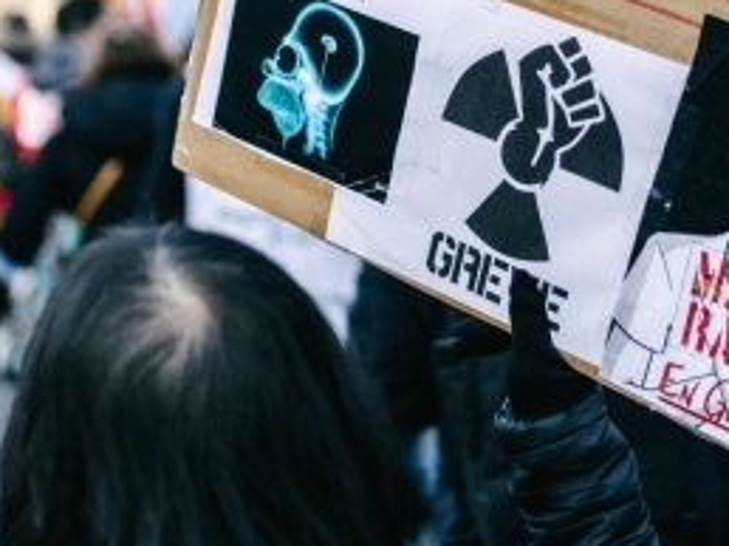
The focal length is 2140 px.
Tell me the distance between the camera and the black glove.
Answer:
Approx. 5.7 feet.
What distance separates the black glove seen at (x=526, y=352) from the printed poster on sign seen at (x=442, y=123)?
Answer:
Approx. 0.7 feet.
I'd like the distance from the camera to point (x=218, y=69).
Answer:
Approx. 6.3 feet.
Tell me how far into the scene the printed poster on sign seen at (x=442, y=123) sits, measured from the camera.
Answer:
Approx. 6.0 feet.
What's the camera's distance to point (x=591, y=120)?
Answer:
Approx. 5.8 feet.
